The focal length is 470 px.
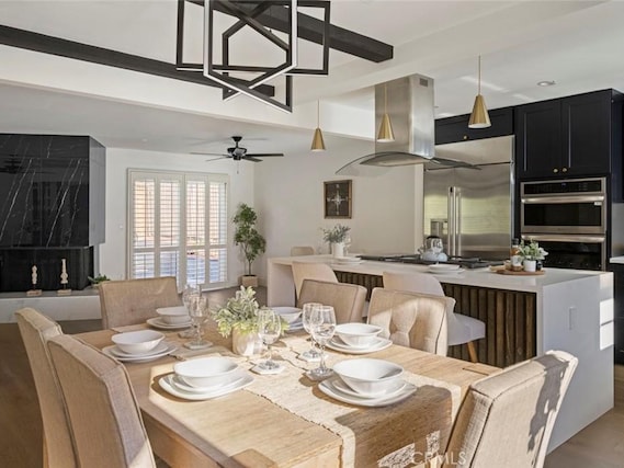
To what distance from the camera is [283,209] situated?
29.4ft

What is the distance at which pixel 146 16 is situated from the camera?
116 inches

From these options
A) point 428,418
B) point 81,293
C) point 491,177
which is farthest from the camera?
point 81,293

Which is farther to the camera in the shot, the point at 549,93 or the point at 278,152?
the point at 278,152

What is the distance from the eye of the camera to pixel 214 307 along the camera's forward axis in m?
1.84

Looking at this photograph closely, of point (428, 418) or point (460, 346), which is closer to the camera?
point (428, 418)

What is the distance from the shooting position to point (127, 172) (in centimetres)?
795

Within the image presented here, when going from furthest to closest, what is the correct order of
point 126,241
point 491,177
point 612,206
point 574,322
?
point 126,241 > point 491,177 > point 612,206 > point 574,322

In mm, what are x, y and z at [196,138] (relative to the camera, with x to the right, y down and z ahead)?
(-1649, -1367, 6787)

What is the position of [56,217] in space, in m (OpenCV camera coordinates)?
(-3.57, -0.23, 6.64)

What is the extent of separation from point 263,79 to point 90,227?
574 centimetres

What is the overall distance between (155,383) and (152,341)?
1.04 feet

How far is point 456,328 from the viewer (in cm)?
275

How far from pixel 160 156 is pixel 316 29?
603 cm

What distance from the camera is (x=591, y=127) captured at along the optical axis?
14.6 feet

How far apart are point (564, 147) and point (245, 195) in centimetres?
625

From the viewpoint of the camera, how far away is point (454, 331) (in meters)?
2.72

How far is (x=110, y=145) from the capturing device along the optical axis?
749 cm

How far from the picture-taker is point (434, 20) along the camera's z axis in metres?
3.01

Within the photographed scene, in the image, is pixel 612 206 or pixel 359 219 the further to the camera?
pixel 359 219

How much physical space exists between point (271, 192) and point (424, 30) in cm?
627

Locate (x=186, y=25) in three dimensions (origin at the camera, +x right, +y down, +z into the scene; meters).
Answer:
(-0.80, -1.33, 3.03)

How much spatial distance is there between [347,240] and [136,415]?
3309 millimetres
